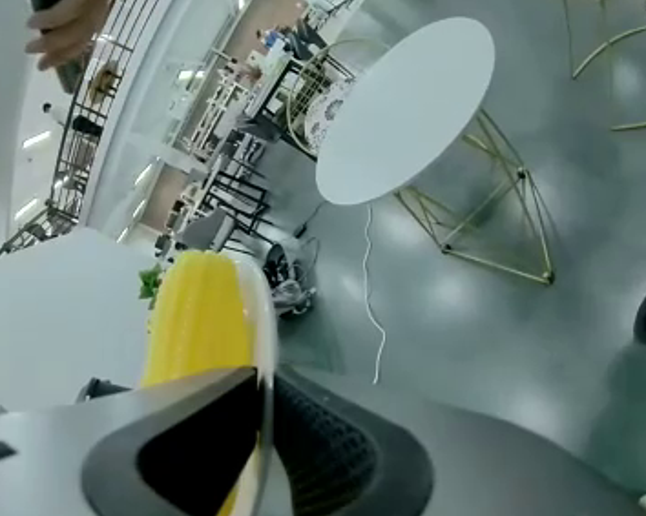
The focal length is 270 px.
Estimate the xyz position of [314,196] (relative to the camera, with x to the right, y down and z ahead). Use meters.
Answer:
(-0.061, -0.514, 2.259)

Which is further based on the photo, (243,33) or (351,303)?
(243,33)

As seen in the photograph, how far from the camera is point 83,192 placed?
429.8cm

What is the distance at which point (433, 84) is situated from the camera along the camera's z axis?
18.30 inches

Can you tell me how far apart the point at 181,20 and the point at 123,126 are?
2119mm

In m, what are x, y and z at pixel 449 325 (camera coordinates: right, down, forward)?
(0.458, 0.242, 0.972)

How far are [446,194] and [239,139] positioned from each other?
4497 millimetres

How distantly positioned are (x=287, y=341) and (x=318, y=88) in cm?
213.8

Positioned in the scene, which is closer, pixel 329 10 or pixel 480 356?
pixel 480 356

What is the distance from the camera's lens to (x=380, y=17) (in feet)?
9.456

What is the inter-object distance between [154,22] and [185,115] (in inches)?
66.77

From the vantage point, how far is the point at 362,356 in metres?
1.217

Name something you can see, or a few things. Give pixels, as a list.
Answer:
- corn [196, 316]

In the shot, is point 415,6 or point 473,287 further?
point 415,6

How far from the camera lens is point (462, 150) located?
3.923 feet

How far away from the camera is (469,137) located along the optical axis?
116.2 cm

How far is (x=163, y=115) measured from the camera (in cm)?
413.2

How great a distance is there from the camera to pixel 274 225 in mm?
2713
